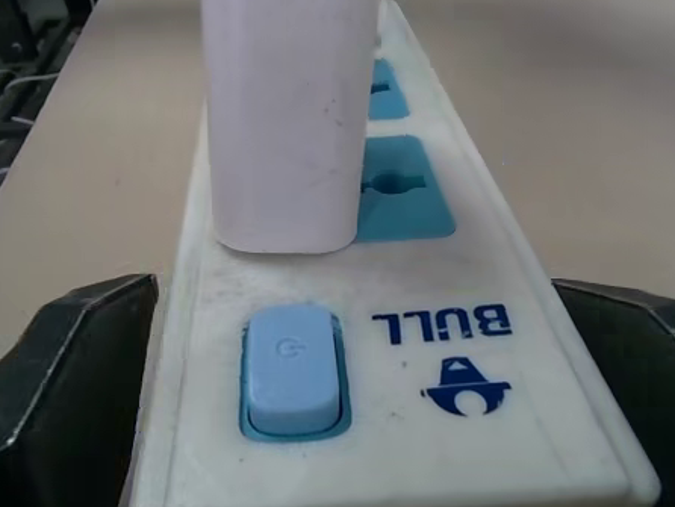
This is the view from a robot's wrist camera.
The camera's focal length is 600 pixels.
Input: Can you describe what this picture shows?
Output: A white power strip with blue fittings and a white plug-in block lies on a beige surface, with dark gripper fingers on either side.
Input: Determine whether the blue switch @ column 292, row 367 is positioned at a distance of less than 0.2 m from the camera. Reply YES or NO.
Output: YES
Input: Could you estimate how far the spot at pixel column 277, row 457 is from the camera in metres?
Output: 0.066 m
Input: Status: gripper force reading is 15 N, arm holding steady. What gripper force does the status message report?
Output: The reported gripper force is 15 N.
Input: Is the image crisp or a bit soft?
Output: It is a bit soft and grainy, especially toward the background.
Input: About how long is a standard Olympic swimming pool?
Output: 50 metres
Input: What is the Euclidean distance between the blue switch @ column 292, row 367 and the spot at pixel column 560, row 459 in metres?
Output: 0.031 m
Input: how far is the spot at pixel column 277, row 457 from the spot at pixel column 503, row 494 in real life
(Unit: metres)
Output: 0.024 m
